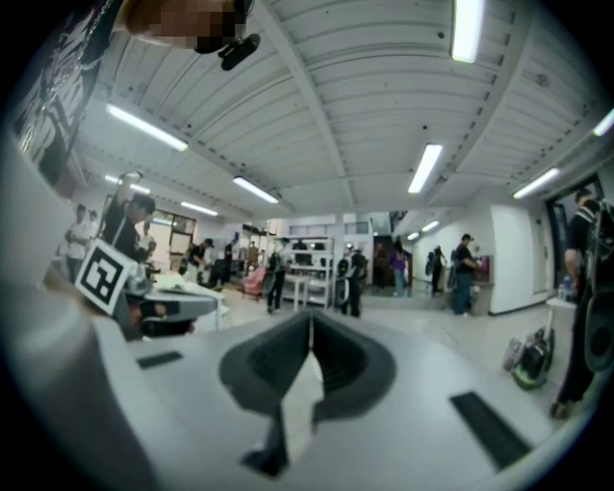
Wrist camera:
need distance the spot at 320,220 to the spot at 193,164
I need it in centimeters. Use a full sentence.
distance from the spot at 320,220 to the spot at 193,164 is roughly 405.7 centimeters
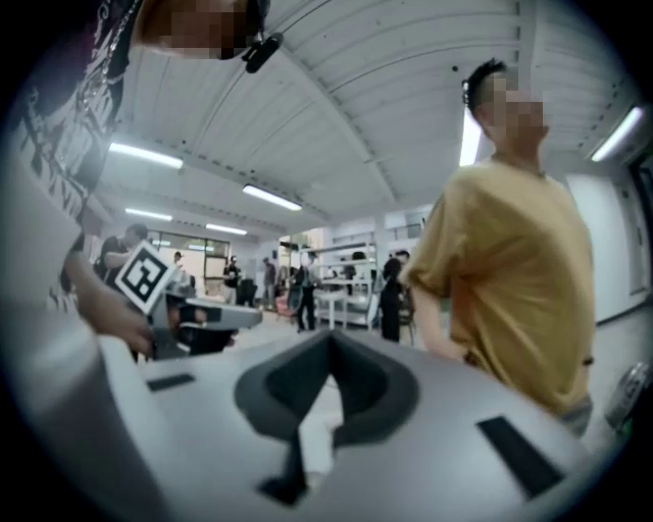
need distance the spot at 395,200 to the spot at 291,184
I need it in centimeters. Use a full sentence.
distance from the spot at 395,200 to the spot at 291,184 is roughly 215.7 centimeters
